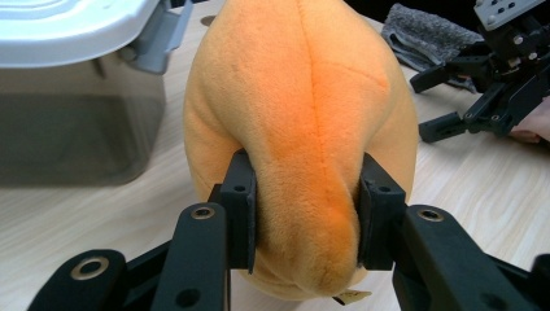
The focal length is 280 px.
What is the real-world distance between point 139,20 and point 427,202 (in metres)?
0.256

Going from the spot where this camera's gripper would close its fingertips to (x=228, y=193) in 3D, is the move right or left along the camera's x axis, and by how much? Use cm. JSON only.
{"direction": "left", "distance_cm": 2.2}

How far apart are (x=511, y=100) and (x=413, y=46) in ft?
0.605

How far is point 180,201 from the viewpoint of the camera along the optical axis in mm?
225

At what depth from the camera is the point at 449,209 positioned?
24.3cm

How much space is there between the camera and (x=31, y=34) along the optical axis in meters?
0.121

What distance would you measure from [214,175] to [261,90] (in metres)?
0.042

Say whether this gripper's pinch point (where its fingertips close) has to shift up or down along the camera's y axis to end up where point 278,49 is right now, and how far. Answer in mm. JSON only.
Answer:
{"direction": "up", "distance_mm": 40}

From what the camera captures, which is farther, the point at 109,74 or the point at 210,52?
the point at 109,74

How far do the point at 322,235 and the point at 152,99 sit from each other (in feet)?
0.715

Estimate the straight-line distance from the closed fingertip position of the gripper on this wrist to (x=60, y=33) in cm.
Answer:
12.2

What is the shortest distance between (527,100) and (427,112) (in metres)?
0.099

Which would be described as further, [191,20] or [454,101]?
[191,20]

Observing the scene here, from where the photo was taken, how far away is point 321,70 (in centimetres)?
8.6

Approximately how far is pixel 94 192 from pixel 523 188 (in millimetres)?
383

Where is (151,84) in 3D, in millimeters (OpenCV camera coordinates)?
(-103, -59, 233)

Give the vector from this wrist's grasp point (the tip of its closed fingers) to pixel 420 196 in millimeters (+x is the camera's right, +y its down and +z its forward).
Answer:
(121, 29, 137)

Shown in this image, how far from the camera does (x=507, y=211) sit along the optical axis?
0.245m

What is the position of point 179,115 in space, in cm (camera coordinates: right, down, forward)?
(-10.0, -4.1, 29.3)

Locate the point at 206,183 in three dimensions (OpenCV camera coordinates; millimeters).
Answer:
(-28, 11, 115)

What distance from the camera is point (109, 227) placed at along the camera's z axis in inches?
8.08

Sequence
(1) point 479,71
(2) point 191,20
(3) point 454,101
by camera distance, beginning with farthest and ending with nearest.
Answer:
(2) point 191,20 > (3) point 454,101 > (1) point 479,71

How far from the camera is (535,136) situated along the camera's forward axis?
0.294 m

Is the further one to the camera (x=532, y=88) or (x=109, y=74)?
(x=532, y=88)

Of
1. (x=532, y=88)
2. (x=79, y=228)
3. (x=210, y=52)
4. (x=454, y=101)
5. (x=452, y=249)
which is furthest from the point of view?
(x=454, y=101)

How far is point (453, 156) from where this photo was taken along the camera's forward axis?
28.9 centimetres

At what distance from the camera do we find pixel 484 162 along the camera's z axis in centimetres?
28.5
